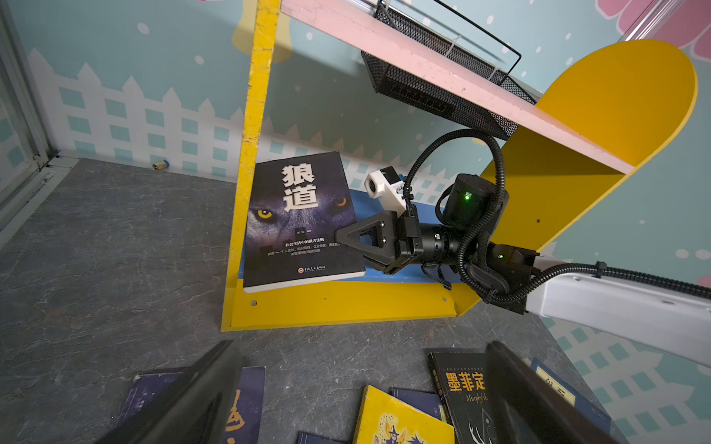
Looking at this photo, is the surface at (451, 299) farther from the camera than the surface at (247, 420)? Yes
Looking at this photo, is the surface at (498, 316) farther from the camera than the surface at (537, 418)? Yes
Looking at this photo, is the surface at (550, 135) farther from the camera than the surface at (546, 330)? No
